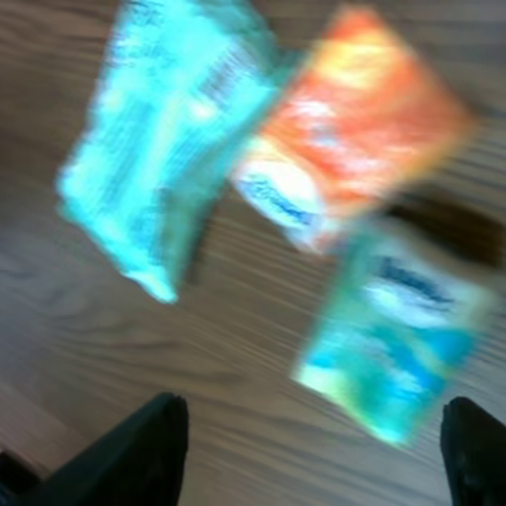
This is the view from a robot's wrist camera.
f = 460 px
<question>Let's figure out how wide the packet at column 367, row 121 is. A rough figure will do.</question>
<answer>About 49mm.</answer>
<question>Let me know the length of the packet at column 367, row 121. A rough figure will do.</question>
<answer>About 75mm.</answer>
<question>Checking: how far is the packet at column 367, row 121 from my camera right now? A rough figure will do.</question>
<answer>About 143mm.</answer>
